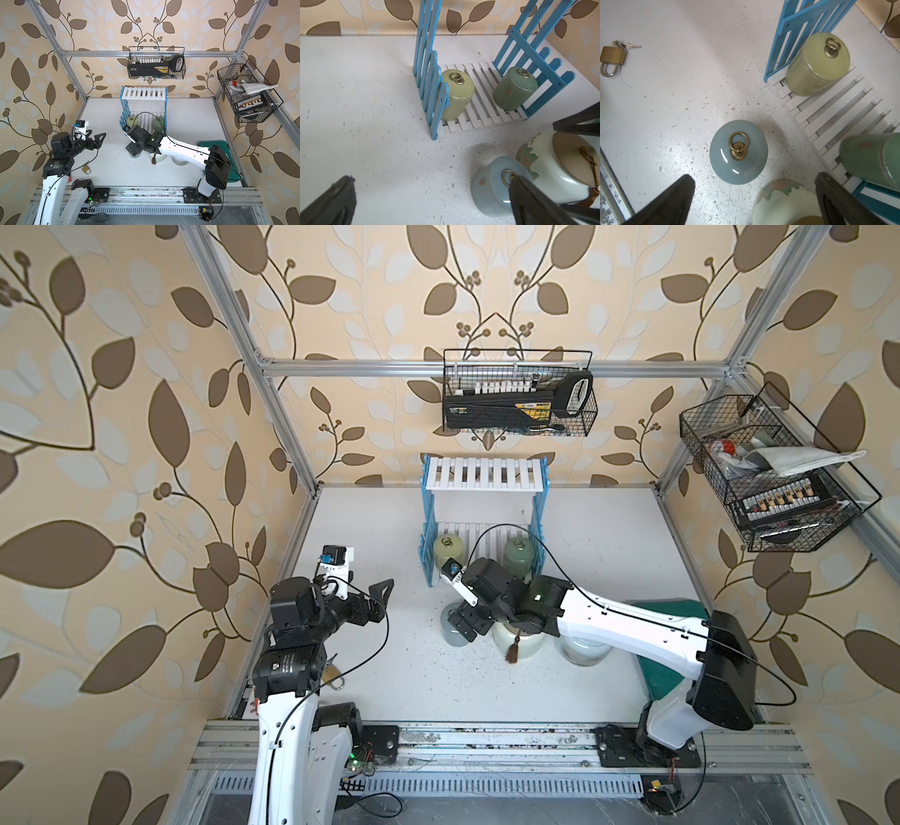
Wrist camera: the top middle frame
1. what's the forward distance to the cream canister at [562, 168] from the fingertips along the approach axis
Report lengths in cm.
13.5 centimeters
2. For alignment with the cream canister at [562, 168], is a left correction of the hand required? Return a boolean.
false
